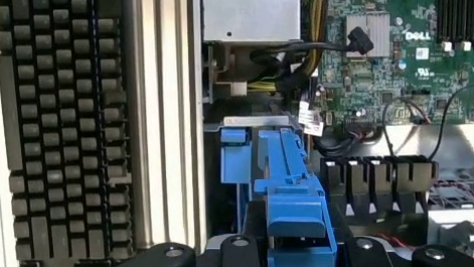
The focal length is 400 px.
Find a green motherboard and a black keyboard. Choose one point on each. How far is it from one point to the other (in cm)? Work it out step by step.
Green motherboard: at (445, 58), depth ≈ 41.5 cm
Black keyboard: at (61, 129), depth ≈ 39.6 cm
Gap across the image ≈ 40.1 cm
Depth gap = 41.5 - 39.6 = 1.9 cm
Distance = sqrt(gap across the image^2 + depth gap^2) = sqrt(40.1^2 + 1.9^2) = 40.1 cm
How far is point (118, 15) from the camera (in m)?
0.39
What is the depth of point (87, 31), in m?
0.38
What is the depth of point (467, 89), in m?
0.42
